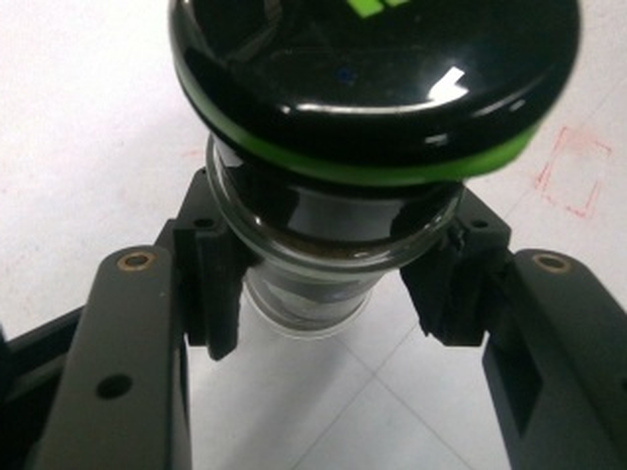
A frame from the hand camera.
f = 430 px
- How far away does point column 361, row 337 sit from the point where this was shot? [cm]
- 15.9 centimetres
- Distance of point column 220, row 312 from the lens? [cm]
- 7.9 centimetres
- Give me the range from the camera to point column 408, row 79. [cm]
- 4.6 centimetres
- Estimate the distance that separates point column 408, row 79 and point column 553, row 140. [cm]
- 19.1 centimetres
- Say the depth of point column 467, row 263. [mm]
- 81 millimetres
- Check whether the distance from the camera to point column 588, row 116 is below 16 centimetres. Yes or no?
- No
